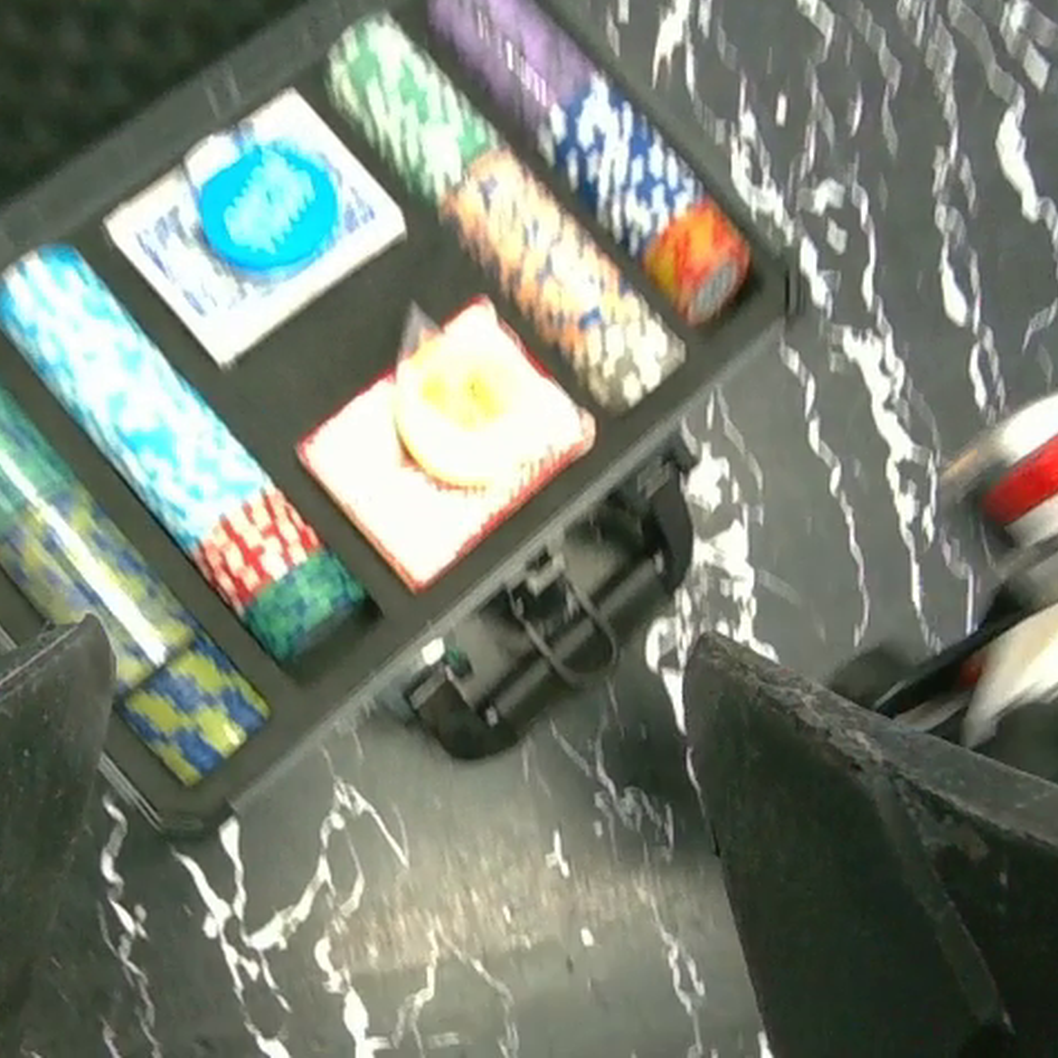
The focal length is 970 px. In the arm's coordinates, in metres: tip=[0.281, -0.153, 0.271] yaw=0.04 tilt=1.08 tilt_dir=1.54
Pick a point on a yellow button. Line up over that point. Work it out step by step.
Yellow button: at (461, 412)
Spot straight below the gripper: (315, 691)
Error right in the picture ≈ 0.047 m
Error up in the picture ≈ 0.094 m
Picture right, in the arm's axes = (cos(yaw), sin(yaw)) = (cos(0.04), sin(0.04)) = (0.999, 0.040)
Picture up, in the arm's axes = (-sin(yaw), cos(yaw)) = (-0.040, 0.999)
Move = error right * picture right + error up * picture up = 0.047 * (0.999, 0.040) + 0.094 * (-0.040, 0.999) = (0.043, 0.096) m
Target = tip + move = (0.281, -0.153) + (0.043, 0.096) = (0.324, -0.057) m
Length of the move = sqrt(0.043^2 + 0.096^2) = 0.105 m
Lined up before the move (within 0.02 m)? 0.105 >= 0.02, so no
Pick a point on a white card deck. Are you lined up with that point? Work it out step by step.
White card deck: at (347, 233)
Spot straight below the gripper: (315, 691)
Error right in the picture ≈ 0.007 m
Error up in the picture ≈ 0.167 m
Picture right, in the arm's axes = (cos(yaw), sin(yaw)) = (cos(0.04), sin(0.04)) = (0.999, 0.040)
Picture up, in the arm's axes = (-sin(yaw), cos(yaw)) = (-0.040, 0.999)
Move = error right * picture right + error up * picture up = 0.007 * (0.999, 0.040) + 0.167 * (-0.040, 0.999) = (0.000, 0.167) m
Target = tip + move = (0.281, -0.153) + (0.000, 0.167) = (0.281, 0.014) m
Length of the move = sqrt(0.000^2 + 0.167^2) = 0.167 m
Lined up (within 0.02 m)? 0.167 >= 0.02, so no
